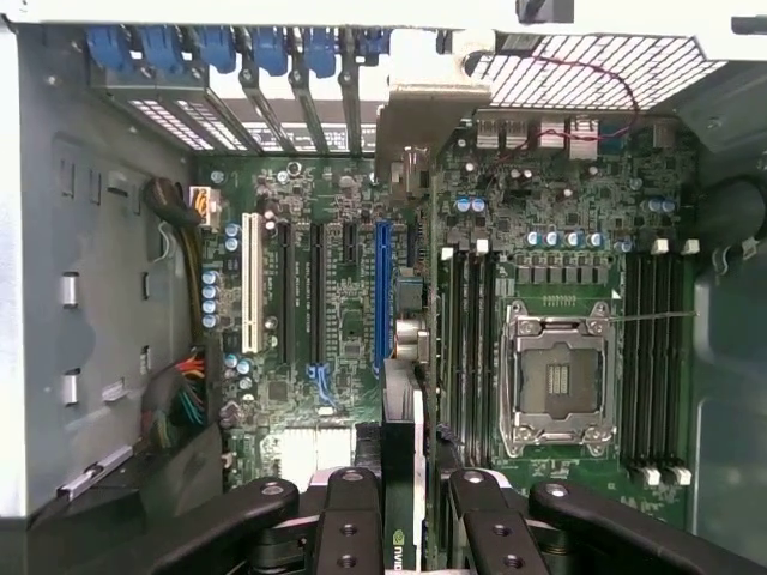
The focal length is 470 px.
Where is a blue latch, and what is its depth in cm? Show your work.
Pixel: (270, 52)
Edges: (255, 53), (287, 50)
Apparent size = √((287 − 255)² + (53 − 50)²) = 32 px
True size ≈ 1.2 cm
Distance from the camera = focal length × true size / apparent size = 470 × 1.2 / 32 = 17.6 cm
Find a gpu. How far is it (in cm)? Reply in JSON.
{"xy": [400, 460], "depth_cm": 12.3}
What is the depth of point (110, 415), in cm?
20.9
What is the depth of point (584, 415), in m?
0.305
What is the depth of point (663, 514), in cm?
31.2
